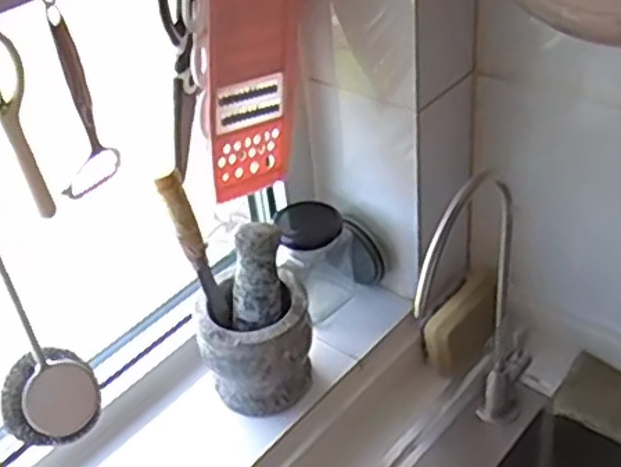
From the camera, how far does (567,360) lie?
84.5 centimetres

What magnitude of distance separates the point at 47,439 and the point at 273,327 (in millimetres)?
204

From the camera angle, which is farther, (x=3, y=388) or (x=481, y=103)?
(x=481, y=103)

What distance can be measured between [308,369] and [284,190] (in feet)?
0.615

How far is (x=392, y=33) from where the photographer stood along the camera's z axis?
742 mm

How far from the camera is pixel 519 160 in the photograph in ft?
2.588

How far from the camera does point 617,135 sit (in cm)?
70.0

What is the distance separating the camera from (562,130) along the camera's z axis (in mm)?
735

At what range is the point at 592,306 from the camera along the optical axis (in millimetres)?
849

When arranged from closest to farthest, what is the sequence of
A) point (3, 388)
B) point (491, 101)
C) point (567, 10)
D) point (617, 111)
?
point (567, 10) < point (3, 388) < point (617, 111) < point (491, 101)

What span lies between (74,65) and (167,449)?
1.218 ft

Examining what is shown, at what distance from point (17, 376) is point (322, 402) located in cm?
28.4

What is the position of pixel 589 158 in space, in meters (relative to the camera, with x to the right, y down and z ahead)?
(0.259, -0.070, 0.739)

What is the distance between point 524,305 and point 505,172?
152 mm

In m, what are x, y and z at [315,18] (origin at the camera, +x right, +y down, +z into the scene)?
(0.005, -0.205, 0.746)

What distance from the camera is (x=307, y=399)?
744mm

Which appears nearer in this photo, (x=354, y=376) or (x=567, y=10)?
(x=567, y=10)

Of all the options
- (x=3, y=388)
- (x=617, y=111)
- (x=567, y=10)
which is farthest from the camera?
(x=617, y=111)

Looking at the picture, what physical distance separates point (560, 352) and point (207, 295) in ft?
1.290

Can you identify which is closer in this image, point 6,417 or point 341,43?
point 6,417

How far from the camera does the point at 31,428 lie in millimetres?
615

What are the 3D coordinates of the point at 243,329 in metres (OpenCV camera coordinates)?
(-0.060, 0.085, 0.699)

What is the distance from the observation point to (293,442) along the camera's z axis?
72.2cm
